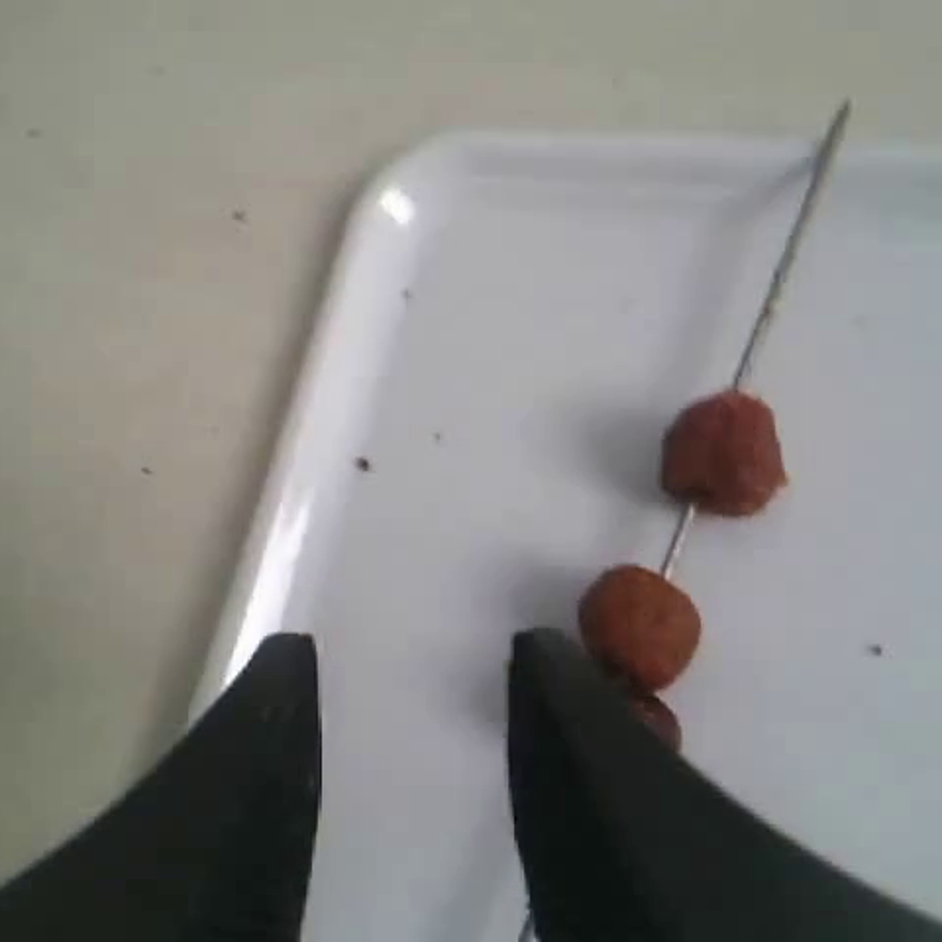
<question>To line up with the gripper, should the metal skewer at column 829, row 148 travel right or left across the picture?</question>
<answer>left</answer>
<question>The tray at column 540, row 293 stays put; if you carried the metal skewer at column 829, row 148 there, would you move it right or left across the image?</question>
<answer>left</answer>
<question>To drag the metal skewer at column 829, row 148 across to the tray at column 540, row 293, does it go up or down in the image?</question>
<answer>down</answer>
